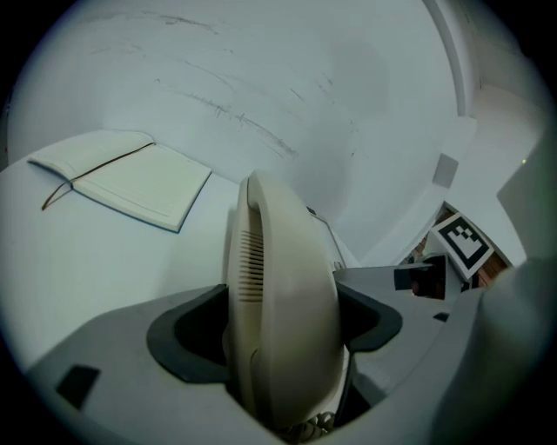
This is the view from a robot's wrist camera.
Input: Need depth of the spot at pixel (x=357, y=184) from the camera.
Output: 44.0 cm
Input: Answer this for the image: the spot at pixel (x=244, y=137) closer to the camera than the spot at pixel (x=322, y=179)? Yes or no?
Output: yes
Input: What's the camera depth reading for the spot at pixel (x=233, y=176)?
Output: 30.7 cm
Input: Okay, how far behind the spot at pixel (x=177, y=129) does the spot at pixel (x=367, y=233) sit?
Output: 47.6 cm
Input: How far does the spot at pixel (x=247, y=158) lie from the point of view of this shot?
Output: 29.3 cm
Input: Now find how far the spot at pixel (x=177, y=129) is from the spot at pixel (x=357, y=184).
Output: 56.4 cm
